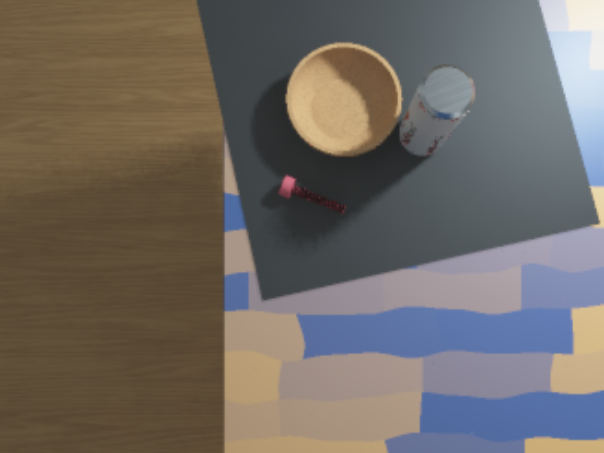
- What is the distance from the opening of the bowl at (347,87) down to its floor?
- Roughly 3.3 centimeters.
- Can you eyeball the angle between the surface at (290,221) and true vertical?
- Roughly 90 degrees.
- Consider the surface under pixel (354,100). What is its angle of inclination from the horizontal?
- Roughly 0 degrees.
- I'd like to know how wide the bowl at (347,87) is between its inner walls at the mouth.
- Roughly 11.8 centimeters.
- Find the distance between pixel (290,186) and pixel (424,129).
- Roughly 15.8 centimeters.
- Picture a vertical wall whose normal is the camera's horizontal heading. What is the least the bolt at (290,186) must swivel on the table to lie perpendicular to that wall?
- Roughly 63 degrees.
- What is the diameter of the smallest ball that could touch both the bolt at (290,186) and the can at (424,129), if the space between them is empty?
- Roughly 9.6 centimeters.
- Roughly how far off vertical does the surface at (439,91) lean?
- Roughly 90 degrees.
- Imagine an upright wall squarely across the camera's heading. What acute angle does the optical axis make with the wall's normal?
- Roughly 81 degrees.
